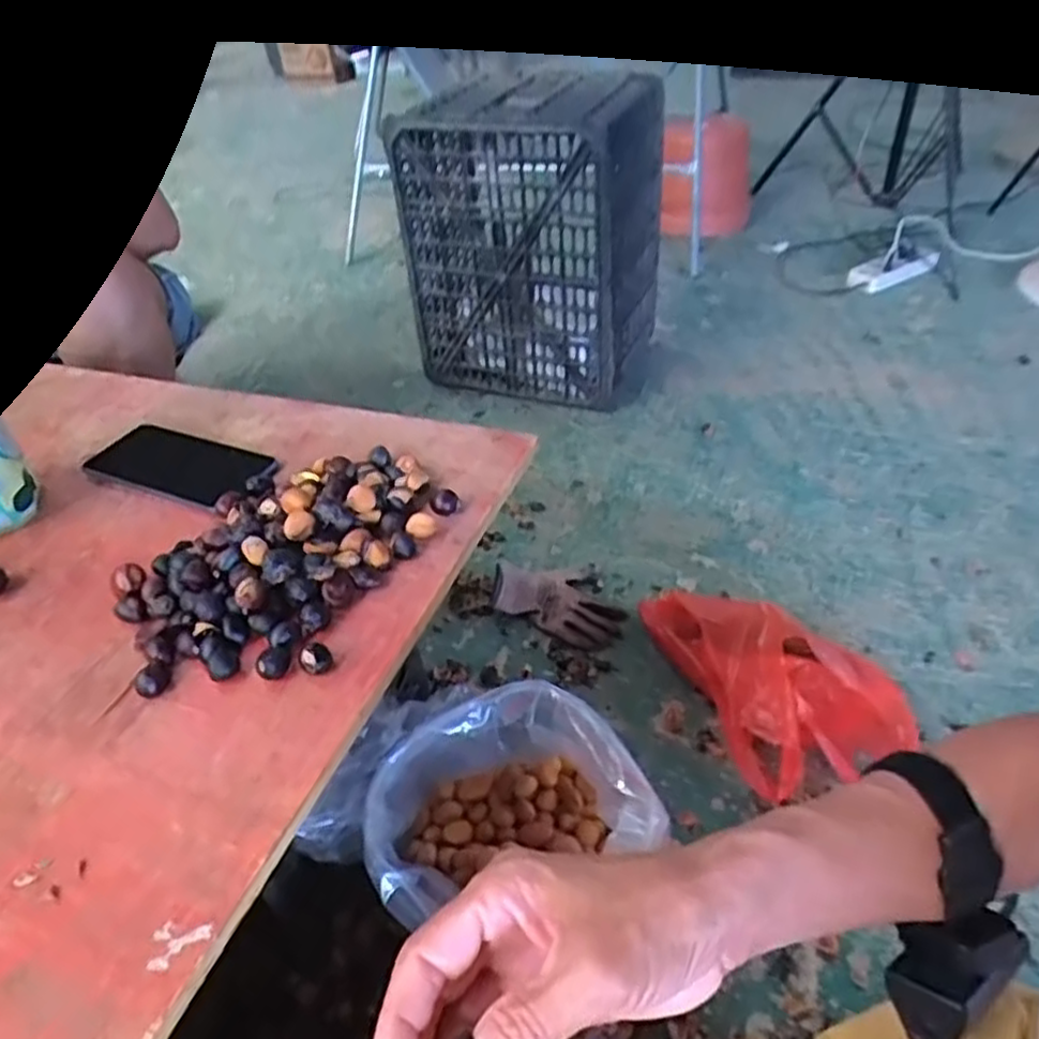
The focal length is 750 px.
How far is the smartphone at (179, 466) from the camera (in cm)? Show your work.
Edge pixels: (82, 469), (277, 464)
True span across the line of sight ~ 16.8 cm
Apparent span = sqrt((277 - 82)**2 + (469 - 464)**2) = 195 px
Depth = focal length * true span / apparent span = 750 * 16.8 / 195 = 64.6 cm
